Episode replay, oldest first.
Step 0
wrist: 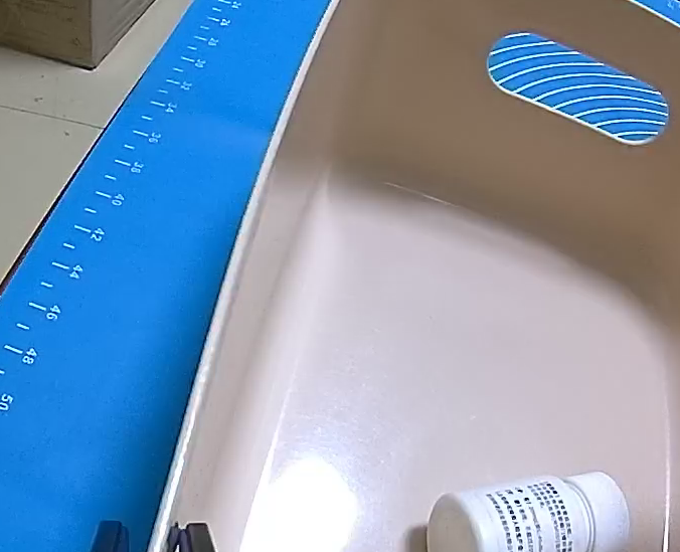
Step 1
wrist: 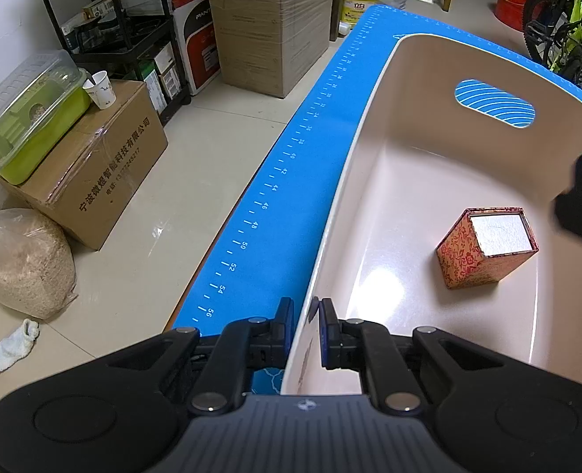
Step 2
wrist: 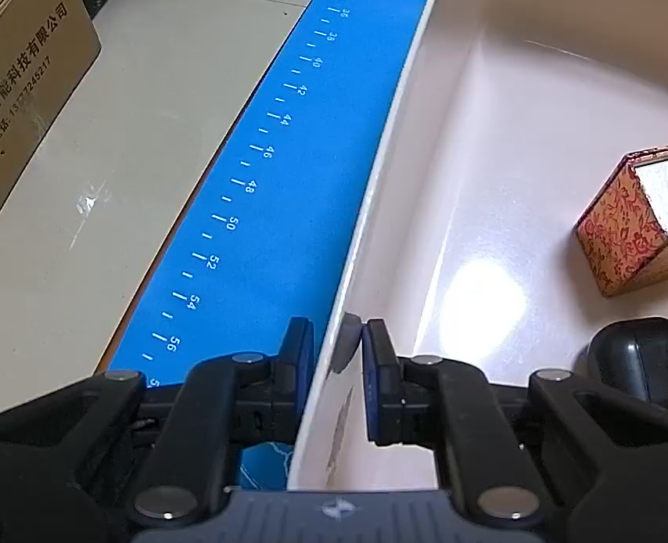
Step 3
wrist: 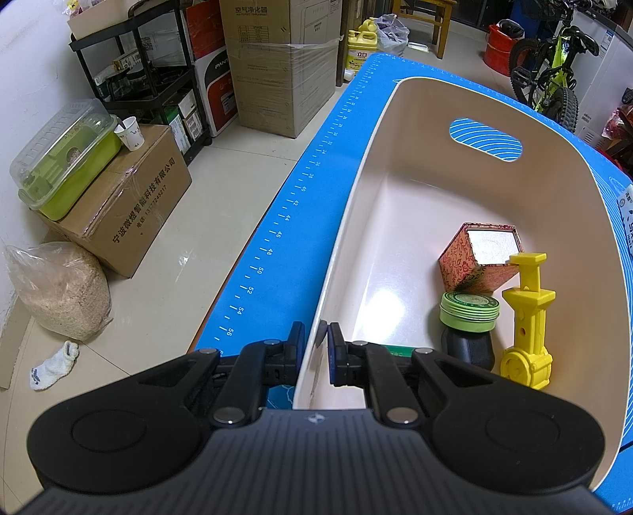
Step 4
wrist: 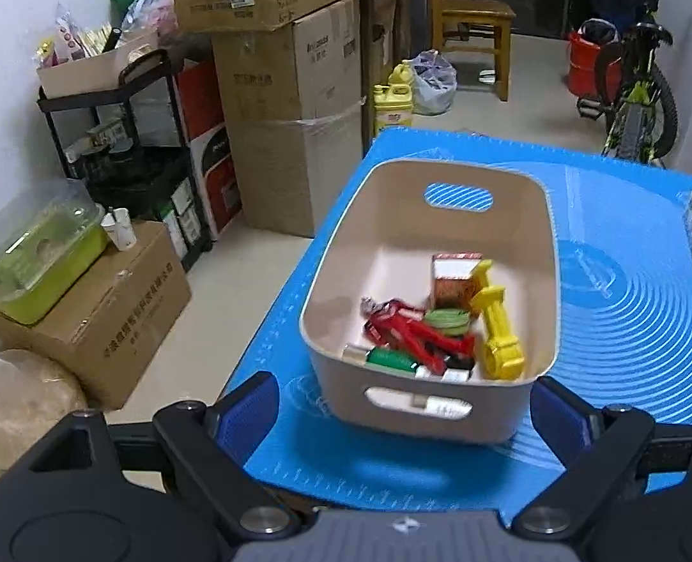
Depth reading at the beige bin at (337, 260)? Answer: 44.7 cm.
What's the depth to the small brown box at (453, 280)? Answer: 46.4 cm.
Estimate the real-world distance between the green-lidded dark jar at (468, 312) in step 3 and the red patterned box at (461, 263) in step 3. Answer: 3.8 cm.
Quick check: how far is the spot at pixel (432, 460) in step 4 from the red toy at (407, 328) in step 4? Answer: 12.7 cm.
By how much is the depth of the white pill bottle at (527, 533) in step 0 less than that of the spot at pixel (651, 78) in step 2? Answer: 6.2 cm.
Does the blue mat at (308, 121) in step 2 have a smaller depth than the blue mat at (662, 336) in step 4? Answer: Yes.
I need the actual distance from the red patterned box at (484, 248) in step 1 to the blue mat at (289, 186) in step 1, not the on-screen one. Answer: 16.2 cm.
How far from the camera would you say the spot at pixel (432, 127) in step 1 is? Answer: 27.1 cm.
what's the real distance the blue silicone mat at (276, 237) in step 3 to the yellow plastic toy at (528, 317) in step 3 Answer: 21.8 cm.
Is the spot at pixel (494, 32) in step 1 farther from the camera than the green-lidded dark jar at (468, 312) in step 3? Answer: Yes.
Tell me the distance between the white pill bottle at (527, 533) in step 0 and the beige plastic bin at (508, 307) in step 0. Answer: 11.6 cm.
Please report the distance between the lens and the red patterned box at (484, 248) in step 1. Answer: 18.4 cm.
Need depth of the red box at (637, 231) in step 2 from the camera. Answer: 19.7 cm.
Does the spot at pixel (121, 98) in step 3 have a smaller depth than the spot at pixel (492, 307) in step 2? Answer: No.
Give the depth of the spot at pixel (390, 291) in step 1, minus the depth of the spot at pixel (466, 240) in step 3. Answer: 3.2 cm.
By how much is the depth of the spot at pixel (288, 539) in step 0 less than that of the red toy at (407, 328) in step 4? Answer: 22.3 cm.
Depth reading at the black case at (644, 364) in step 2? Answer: 19.7 cm.
